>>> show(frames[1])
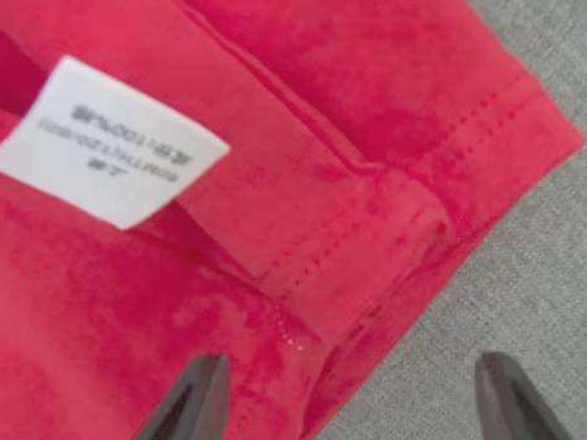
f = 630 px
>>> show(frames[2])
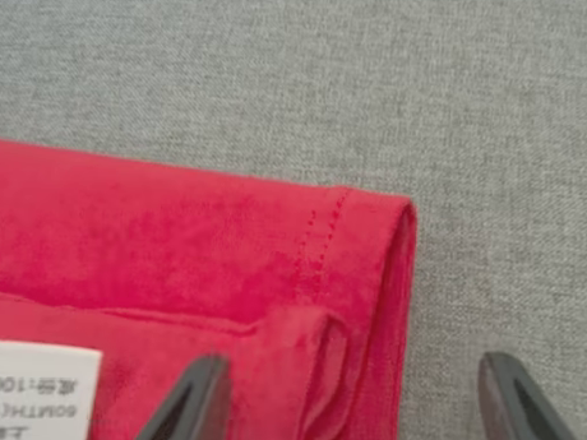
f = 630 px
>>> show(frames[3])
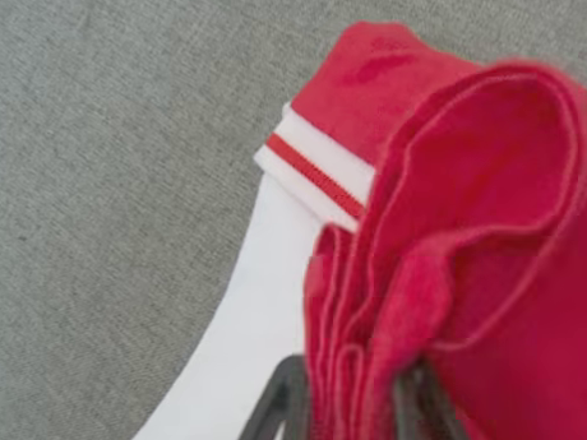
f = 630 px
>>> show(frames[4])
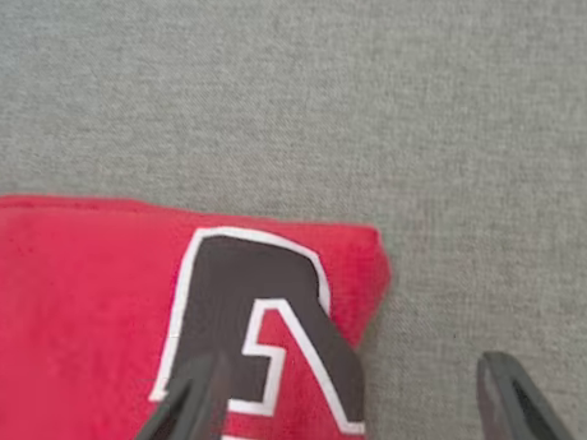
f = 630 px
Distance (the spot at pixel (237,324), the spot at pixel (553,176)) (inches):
4
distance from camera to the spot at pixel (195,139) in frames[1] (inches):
4
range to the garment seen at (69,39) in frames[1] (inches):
5
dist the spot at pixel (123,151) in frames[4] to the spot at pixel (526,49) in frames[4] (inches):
5
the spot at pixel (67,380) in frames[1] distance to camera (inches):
5
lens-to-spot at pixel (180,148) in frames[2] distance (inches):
6
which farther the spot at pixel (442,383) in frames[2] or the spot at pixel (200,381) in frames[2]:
spot at pixel (442,383) in frames[2]
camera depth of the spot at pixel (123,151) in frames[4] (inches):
8
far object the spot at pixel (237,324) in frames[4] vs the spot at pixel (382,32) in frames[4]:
spot at pixel (382,32) in frames[4]
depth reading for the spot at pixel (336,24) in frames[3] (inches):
7
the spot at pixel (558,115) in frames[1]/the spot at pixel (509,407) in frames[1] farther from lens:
spot at pixel (558,115) in frames[1]
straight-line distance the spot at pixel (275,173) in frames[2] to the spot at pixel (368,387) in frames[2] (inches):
2
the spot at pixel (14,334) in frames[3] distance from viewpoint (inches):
8
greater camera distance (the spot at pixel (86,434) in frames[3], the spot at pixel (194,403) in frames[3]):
spot at pixel (86,434) in frames[3]
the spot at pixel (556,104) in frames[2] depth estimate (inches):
6
